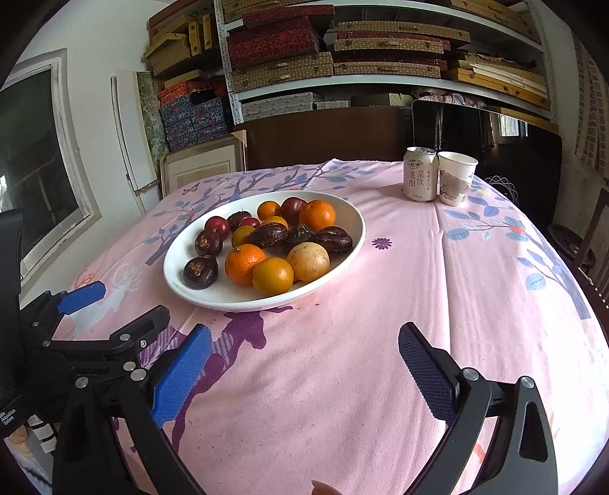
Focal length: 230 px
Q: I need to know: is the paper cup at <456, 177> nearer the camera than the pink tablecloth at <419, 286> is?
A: no
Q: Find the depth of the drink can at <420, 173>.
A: 13.3 in
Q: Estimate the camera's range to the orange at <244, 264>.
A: 8.8 in
